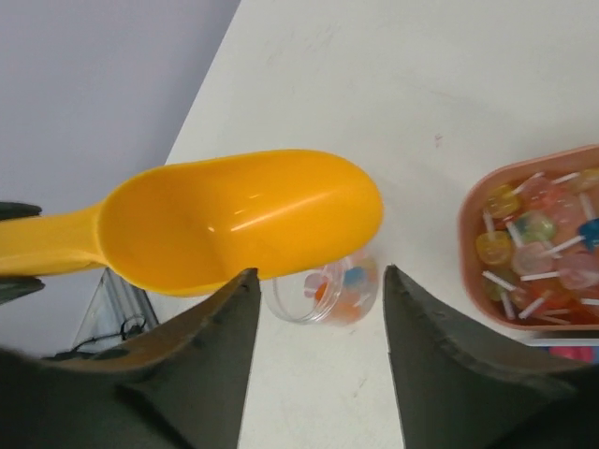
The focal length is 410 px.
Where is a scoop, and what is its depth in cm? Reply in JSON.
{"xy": [270, 210], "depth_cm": 19.0}
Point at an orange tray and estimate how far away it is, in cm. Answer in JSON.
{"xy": [590, 156], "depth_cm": 23.1}
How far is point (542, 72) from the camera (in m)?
0.295
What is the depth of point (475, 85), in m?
0.330
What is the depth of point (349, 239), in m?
0.183
